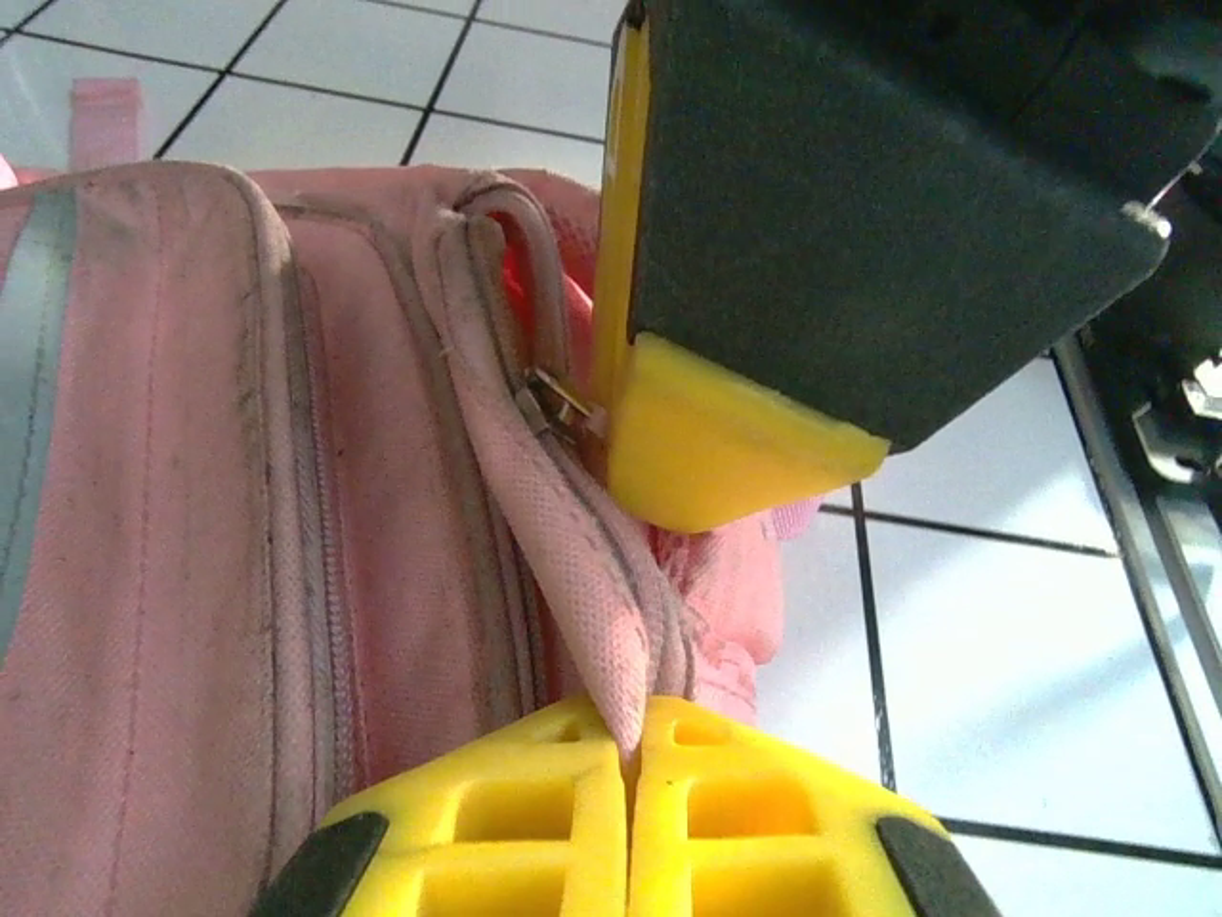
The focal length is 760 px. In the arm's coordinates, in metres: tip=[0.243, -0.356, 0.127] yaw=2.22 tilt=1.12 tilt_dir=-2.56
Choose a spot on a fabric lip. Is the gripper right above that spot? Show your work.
Fabric lip: pixel (611, 631)
Going straight down, the gripper lands at: (618, 737)
Error right in the image ≈ -0.003 m
Error up in the image ≈ 0.006 m
Image right, in the arm's axes = (cos(yaw), sin(yaw)) = (cos(2.22), sin(2.22)) = (-0.605, 0.797)
Image up, in the arm's axes = (-sin(yaw), cos(yaw)) = (-0.797, -0.605)
Move = error right · image right + error up · image up = -0.003 · (-0.605, 0.797) + 0.006 · (-0.797, -0.605) = (-0.003, -0.006) m
New position = tip + move = (0.243, -0.356) + (-0.003, -0.006) = (0.240, -0.362) m
Length of the move = √((-0.003)² + (-0.006)²) = 0.007 m
Lined up (within 0.02 m)? 0.007 < 0.02, so yes
